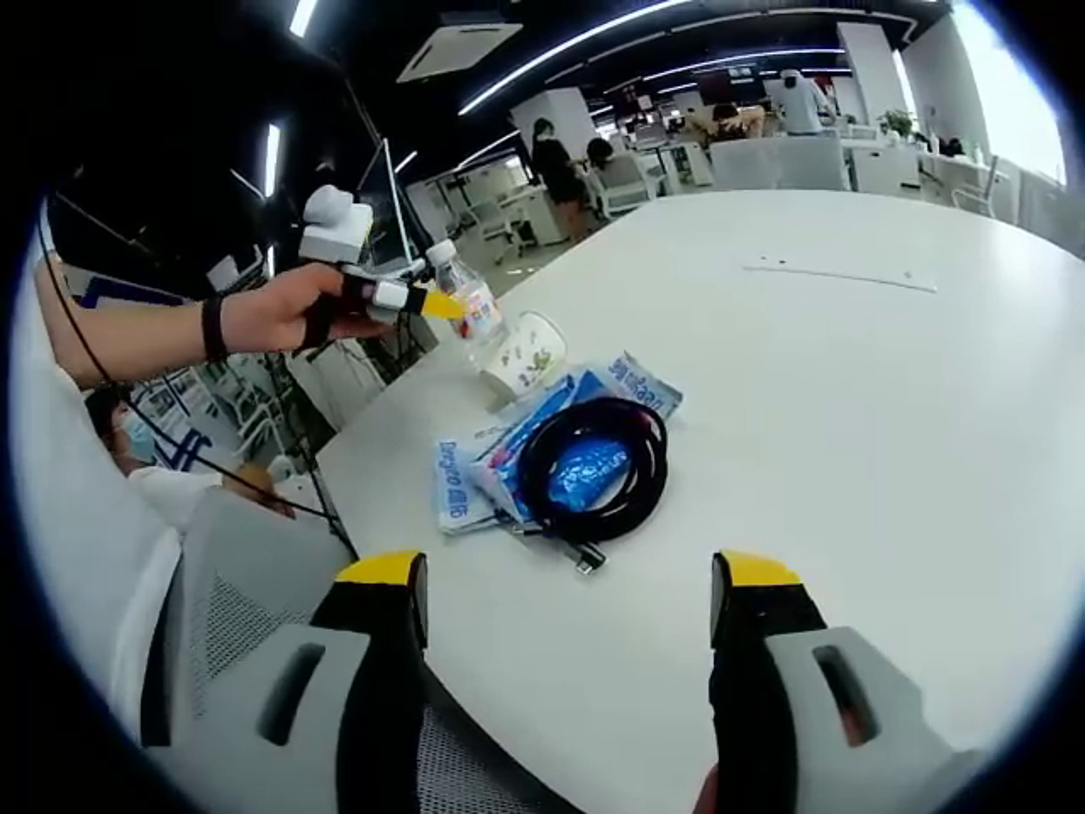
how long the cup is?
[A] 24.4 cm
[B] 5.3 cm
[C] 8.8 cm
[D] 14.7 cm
C
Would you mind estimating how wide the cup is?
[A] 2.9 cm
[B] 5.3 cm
B
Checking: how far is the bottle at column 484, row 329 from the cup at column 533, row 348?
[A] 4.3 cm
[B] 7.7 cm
B
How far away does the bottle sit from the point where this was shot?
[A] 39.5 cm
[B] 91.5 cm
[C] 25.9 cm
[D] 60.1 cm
A
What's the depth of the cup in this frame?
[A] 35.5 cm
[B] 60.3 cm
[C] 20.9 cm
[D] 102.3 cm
A
